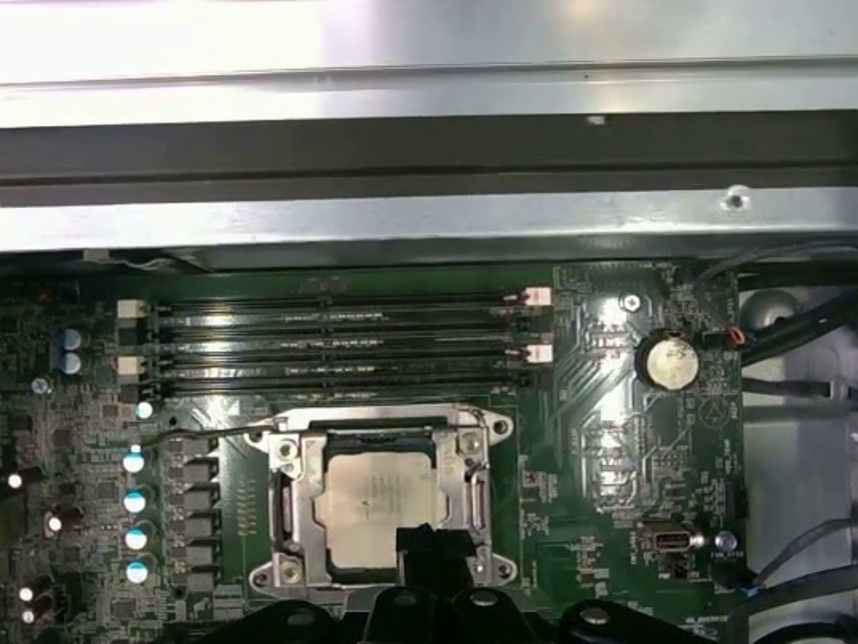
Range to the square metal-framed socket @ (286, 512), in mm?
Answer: 242
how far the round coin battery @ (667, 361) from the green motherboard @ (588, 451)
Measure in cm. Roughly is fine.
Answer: 5
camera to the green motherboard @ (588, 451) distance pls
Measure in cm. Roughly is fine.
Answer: 25
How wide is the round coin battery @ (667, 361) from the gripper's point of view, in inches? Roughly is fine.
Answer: 1
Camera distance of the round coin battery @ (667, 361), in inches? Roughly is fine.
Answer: 10
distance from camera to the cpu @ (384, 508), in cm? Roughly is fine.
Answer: 24
